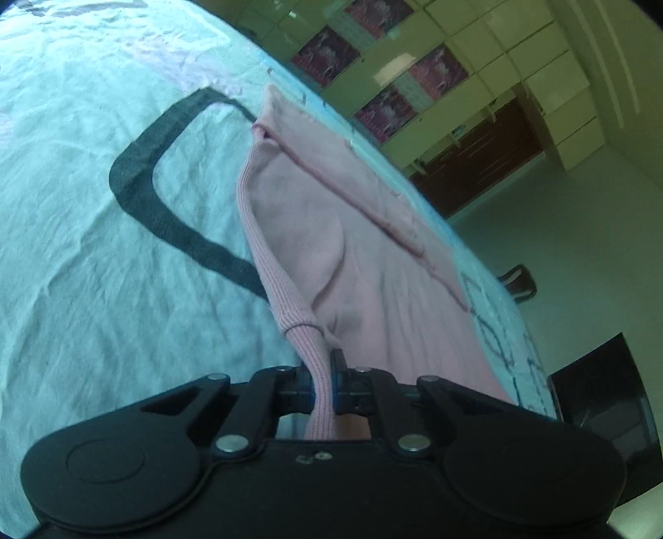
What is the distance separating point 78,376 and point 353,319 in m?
0.205

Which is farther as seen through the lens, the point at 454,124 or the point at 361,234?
the point at 454,124

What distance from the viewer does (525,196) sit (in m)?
3.024

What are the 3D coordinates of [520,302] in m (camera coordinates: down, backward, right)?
(0.199, -2.545, 1.882)

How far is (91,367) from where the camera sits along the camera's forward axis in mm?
96

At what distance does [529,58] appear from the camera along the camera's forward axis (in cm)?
179.0

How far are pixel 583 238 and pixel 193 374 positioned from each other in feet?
11.070

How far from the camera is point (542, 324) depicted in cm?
227.3

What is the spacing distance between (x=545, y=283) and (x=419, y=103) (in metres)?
2.047

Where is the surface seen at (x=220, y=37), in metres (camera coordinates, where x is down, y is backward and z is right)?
(-0.459, -0.421, -0.197)

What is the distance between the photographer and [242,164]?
253 mm

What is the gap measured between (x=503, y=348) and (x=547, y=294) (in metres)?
2.318

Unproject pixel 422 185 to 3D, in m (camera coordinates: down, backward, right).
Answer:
(-1.139, -3.414, 1.162)

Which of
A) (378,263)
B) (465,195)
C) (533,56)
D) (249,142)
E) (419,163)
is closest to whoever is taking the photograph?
(249,142)

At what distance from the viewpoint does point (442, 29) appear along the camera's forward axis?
1783 millimetres

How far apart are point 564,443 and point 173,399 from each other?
0.105m

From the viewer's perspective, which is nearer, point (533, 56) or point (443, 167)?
point (533, 56)

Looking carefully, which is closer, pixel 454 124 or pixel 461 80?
pixel 461 80

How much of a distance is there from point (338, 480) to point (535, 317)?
302.9 cm

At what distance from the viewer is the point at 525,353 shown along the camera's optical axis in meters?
0.893

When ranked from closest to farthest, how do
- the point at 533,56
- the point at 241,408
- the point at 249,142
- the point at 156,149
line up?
the point at 241,408, the point at 156,149, the point at 249,142, the point at 533,56

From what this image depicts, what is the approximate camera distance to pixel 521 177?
3.172 m

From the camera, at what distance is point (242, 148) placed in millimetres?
272
